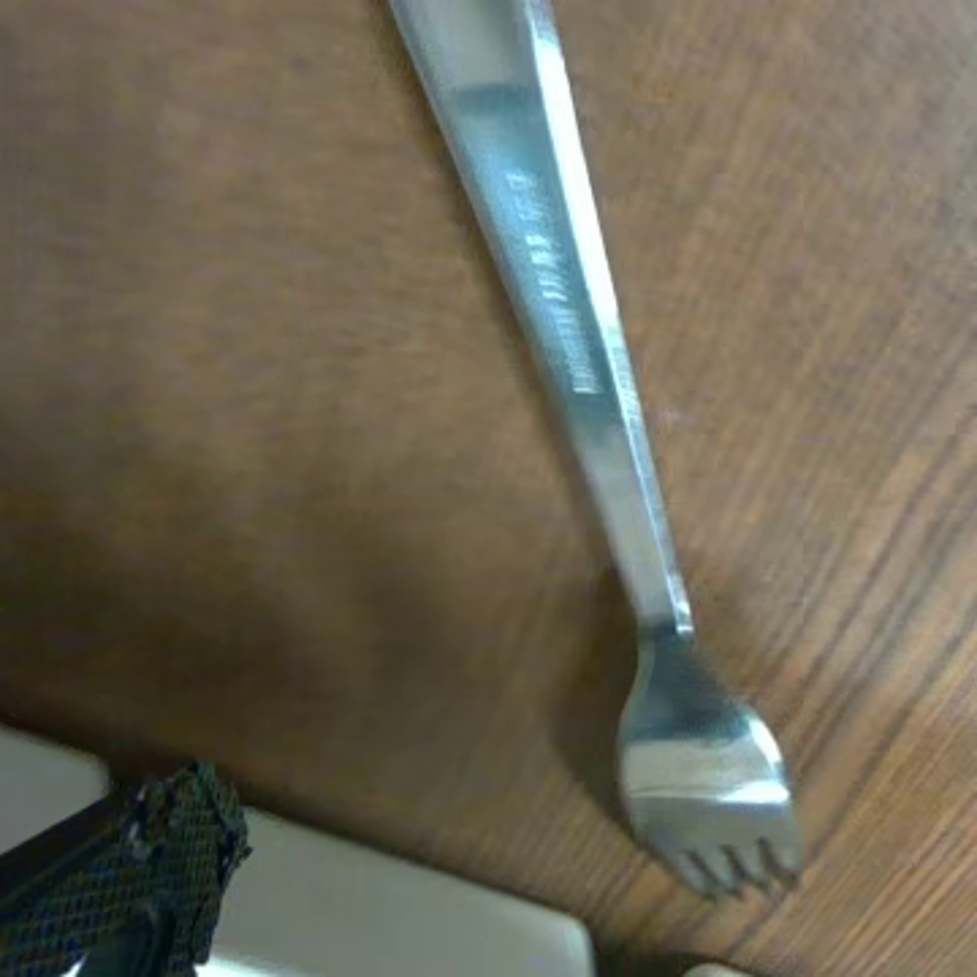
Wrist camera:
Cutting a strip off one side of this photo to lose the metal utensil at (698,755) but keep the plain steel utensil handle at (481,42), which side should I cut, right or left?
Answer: right
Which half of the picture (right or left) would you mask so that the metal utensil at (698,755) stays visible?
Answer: left
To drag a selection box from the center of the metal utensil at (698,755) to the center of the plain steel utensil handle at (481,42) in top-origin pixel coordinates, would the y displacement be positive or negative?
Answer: negative
